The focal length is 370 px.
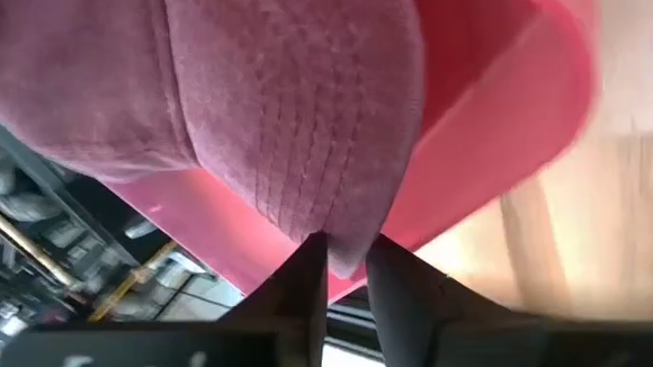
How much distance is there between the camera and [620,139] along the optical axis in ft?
0.411

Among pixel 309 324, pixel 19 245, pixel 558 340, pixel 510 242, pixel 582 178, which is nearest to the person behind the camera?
pixel 558 340

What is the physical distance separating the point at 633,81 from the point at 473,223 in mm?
87

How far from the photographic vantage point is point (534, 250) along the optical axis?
0.566 ft

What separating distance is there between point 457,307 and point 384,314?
0.087ft

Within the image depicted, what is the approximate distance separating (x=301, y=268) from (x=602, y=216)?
0.133m

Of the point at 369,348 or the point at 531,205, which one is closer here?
the point at 531,205

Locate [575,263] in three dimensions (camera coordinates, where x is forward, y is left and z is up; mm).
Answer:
(166, -113, -36)

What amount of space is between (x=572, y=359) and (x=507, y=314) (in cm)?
2.8

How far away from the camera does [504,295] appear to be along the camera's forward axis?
0.201 meters

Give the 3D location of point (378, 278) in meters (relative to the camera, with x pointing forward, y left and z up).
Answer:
(0.089, -0.013, -0.023)

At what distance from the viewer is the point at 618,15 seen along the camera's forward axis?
10.5 centimetres

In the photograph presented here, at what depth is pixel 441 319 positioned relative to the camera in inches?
2.35

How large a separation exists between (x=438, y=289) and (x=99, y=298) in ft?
9.716

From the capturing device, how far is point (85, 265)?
2.277 metres

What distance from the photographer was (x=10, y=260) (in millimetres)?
2358

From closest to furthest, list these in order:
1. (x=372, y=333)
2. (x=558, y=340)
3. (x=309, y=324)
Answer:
1. (x=558, y=340)
2. (x=309, y=324)
3. (x=372, y=333)

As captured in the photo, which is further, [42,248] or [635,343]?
[42,248]

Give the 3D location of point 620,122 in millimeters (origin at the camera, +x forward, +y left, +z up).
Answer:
(122, -97, 20)

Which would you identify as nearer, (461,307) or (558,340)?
(558,340)

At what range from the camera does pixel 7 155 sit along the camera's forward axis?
203.9 cm

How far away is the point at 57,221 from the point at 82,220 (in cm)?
51.3

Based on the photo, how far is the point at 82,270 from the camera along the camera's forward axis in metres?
2.270
